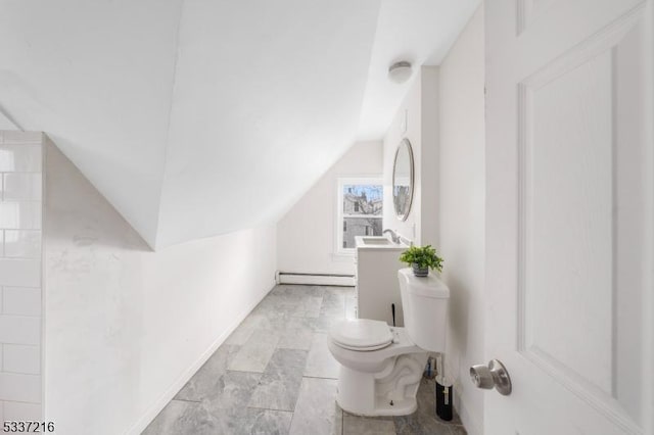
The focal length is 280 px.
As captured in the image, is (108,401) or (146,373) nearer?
(108,401)

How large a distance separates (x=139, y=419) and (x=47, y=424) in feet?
1.67

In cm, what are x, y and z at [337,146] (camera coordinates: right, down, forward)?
(11, -73, 285)

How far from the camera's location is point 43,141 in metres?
1.04

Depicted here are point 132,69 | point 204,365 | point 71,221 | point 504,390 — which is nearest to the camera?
point 504,390

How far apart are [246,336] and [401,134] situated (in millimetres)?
2389

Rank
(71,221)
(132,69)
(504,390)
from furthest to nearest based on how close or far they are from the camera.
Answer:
(71,221) → (132,69) → (504,390)

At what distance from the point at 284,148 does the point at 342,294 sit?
8.33 ft

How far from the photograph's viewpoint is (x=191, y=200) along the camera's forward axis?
138 centimetres

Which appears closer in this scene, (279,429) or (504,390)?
(504,390)

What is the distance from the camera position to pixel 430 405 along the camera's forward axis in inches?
68.4

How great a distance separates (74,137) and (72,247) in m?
0.45

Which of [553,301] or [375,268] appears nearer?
[553,301]

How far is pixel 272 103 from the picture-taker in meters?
1.24

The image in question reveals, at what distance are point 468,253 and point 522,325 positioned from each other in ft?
3.52

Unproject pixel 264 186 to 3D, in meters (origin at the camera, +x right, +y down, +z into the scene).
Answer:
(-0.47, -0.23, 2.08)

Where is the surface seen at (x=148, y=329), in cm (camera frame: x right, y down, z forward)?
(-99, 62, 156)

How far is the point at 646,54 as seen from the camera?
335 mm

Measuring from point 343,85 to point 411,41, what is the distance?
1.67 feet

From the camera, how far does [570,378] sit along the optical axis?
44 centimetres

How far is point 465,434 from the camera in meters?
1.51

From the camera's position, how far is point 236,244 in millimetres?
2799

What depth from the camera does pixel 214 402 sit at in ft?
5.64
